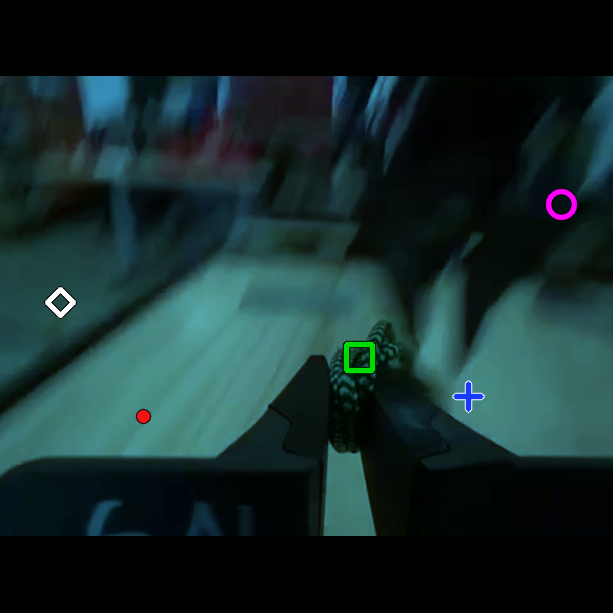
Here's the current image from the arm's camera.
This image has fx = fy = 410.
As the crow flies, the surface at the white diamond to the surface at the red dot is 2.679 m.
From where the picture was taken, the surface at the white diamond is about 2.639 m away.
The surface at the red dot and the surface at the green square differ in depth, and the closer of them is the surface at the green square.
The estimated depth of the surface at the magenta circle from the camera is 0.177 m.
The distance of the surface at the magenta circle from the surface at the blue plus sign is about 0.262 m.
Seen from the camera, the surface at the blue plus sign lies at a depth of 0.399 m.
